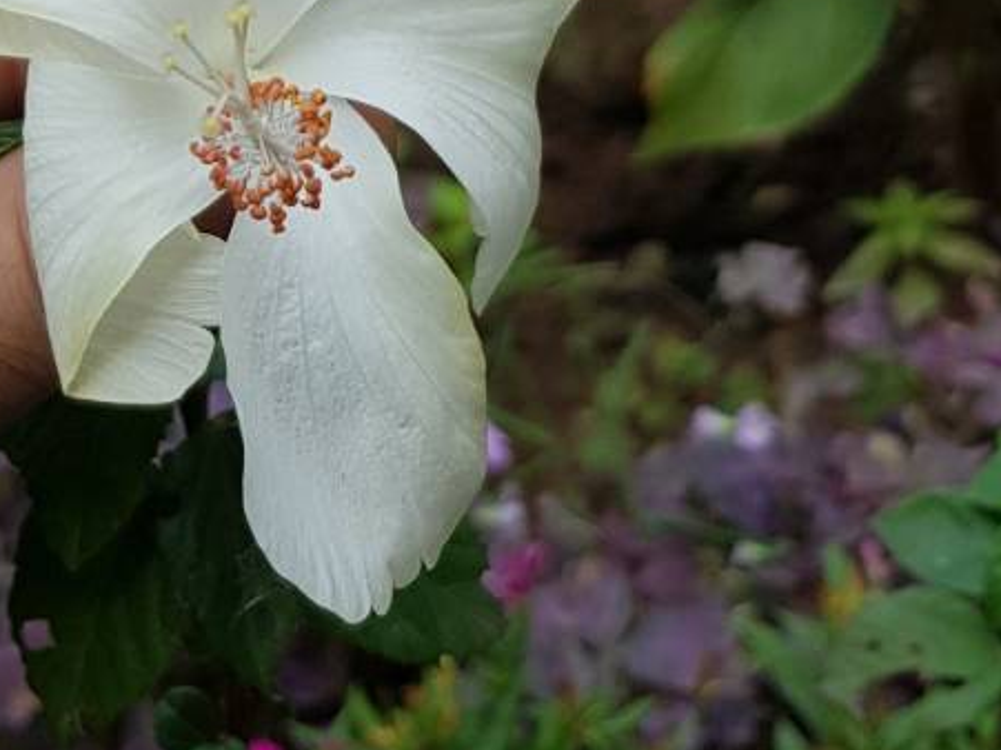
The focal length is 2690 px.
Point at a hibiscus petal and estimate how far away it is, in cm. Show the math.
Pixel: (351, 389)
Edges: (338, 109), (365, 611)
Size in the image = √((365 - 338)² + (611 - 109)²) = 503 px
True size ≈ 5.5 cm
Depth = focal length × true size / size in the image = 2690 × 5.5 / 503 = 29.4 cm
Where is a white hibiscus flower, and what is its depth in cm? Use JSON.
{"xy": [274, 129], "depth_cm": 30.3}
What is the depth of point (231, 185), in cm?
29.8
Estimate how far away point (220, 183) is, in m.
0.297
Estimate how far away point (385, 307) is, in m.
0.296
